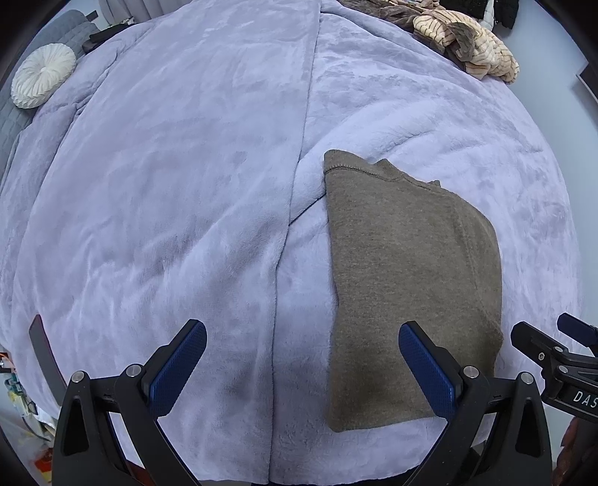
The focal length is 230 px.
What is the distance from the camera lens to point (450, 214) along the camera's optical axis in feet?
0.659

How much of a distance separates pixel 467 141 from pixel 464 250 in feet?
0.605

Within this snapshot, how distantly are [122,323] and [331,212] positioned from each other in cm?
25.7

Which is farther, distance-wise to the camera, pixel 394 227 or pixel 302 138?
pixel 302 138

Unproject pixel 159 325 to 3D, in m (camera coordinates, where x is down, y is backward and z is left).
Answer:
(0.073, -0.193, 0.141)

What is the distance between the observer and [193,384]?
0.587 feet

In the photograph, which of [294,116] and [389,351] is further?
[294,116]

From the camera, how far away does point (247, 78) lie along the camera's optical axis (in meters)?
0.261

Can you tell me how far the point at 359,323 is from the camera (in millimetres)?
169

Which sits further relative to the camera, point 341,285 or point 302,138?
point 302,138

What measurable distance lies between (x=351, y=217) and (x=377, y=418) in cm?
18.0

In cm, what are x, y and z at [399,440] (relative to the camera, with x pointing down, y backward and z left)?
(18.9, -16.0, -9.9)

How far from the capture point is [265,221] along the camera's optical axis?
20.6 centimetres

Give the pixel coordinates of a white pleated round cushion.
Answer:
[43,75]

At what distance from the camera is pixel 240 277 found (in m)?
0.198

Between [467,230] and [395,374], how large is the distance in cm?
16.0

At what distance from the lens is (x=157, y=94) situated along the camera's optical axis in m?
0.253

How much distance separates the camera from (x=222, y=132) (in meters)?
0.241
